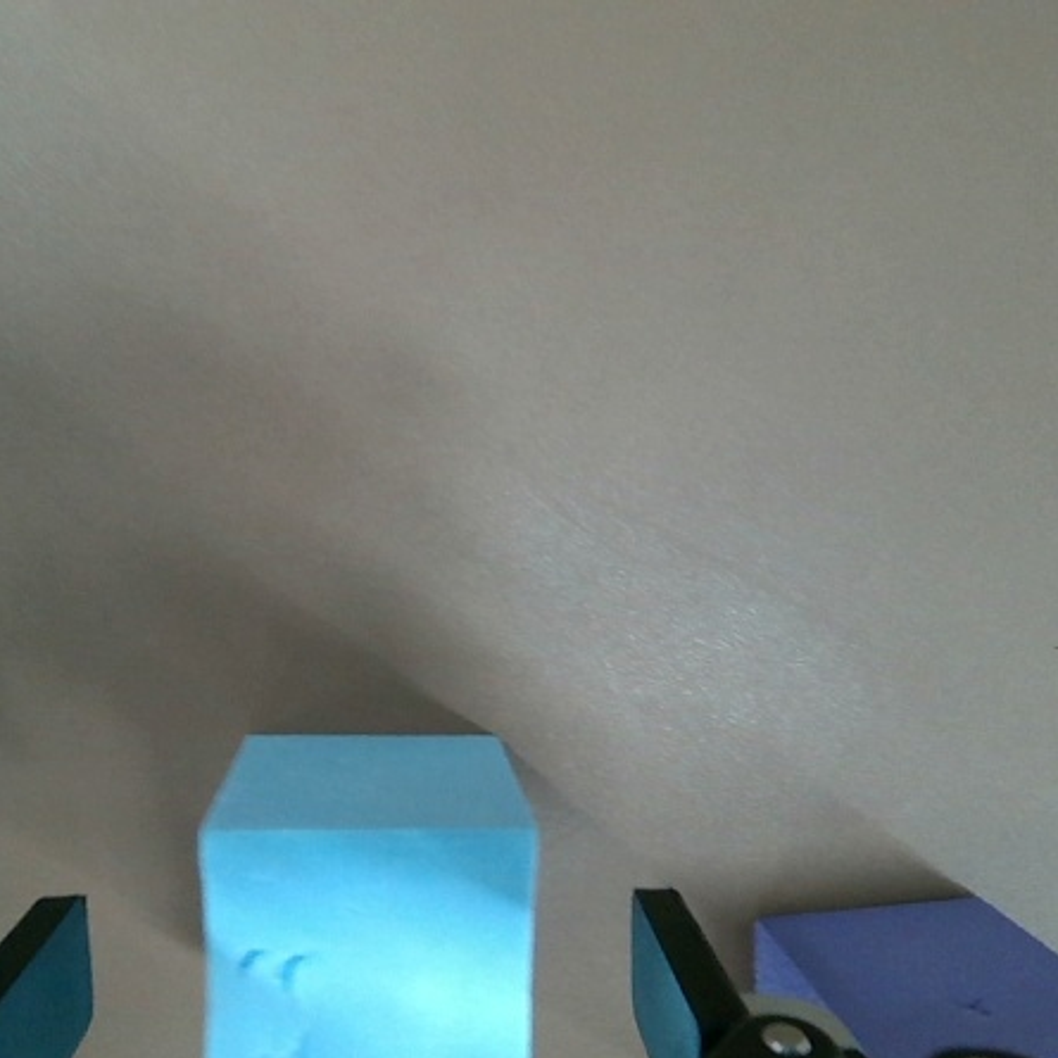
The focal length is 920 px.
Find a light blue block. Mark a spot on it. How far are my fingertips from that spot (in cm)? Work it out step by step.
Where the fingertips would meet: pixel (361, 909), depth ≈ 16.4 cm
Light blue block: pixel (364, 861), depth ≈ 15.8 cm
Ahead = object depth − fingertip depth = 15.8 − 16.4 = -0.6 cm
Right of the fingertips ≈ 0.1 cm
Down from the fingertips ≈ -1.0 cm
Straight-line distance = √(ahead² + right² + down²) = √((-0.6)² + 0.1² + (-1.0)²) = 1.2 cm
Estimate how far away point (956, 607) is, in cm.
21.7
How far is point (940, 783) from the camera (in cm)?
22.3
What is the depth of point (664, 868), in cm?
22.2
